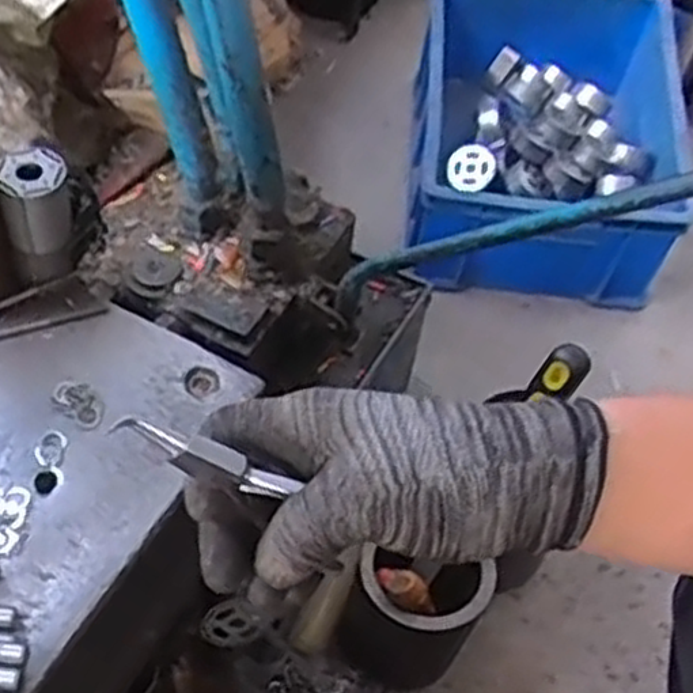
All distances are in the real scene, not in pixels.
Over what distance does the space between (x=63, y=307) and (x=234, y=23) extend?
0.601 ft

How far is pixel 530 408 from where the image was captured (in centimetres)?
39.0

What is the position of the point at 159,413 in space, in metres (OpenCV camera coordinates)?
(-0.101, 0.037, 0.522)

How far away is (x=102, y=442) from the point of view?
1.663ft

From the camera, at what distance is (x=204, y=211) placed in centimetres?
70.6

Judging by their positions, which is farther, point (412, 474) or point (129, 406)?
point (129, 406)

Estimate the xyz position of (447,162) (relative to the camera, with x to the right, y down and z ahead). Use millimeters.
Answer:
(112, -203, 1208)

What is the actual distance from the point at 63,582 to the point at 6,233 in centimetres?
20.0

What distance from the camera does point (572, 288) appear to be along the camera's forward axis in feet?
4.028

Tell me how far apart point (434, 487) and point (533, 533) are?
0.054 meters

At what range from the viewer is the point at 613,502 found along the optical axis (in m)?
0.386

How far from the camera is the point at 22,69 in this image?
0.722m

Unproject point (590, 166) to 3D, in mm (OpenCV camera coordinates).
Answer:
(268, -191, 1188)

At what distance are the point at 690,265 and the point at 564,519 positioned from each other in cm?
91.4

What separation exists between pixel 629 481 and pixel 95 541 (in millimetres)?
251

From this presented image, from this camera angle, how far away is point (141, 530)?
47.4 cm

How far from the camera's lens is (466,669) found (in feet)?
2.925

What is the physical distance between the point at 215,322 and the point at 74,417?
18.7 cm

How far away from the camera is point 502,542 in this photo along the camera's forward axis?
1.260ft
